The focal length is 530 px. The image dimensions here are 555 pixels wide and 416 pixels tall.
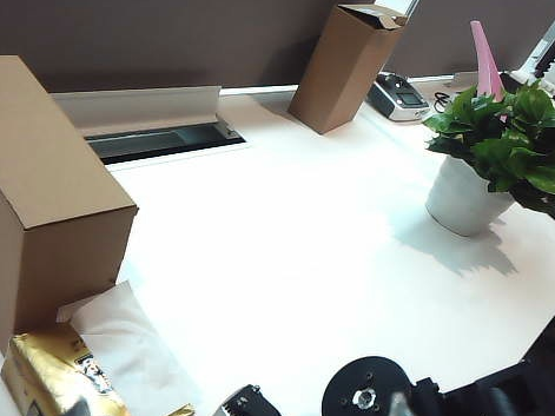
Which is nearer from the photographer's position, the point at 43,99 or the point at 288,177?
the point at 43,99

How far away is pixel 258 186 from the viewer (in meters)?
0.87

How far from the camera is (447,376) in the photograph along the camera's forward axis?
69.5 cm

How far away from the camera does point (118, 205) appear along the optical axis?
43.7cm

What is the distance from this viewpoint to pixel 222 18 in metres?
0.90

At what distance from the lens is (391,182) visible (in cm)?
107.4

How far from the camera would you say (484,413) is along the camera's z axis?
14.46 inches

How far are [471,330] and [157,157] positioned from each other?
1.779 ft

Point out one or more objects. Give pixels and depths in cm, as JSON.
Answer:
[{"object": "potted plant", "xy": [500, 158], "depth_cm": 85.8}, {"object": "brown box", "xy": [18, 195], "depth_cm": 40.6}, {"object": "tissue pack", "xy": [93, 388], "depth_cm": 43.0}]

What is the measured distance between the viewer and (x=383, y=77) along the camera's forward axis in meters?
1.43

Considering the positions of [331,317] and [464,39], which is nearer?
[331,317]

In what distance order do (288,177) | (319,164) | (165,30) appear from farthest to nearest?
(319,164) → (288,177) → (165,30)

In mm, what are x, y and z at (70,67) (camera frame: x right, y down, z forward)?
(-295, -200, 773)

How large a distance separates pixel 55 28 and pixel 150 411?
0.53 m

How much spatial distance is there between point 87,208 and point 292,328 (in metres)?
0.32

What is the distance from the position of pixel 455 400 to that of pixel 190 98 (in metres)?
0.70

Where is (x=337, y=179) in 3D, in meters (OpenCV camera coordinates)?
(0.112, -0.053, 0.994)

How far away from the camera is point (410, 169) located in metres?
1.16
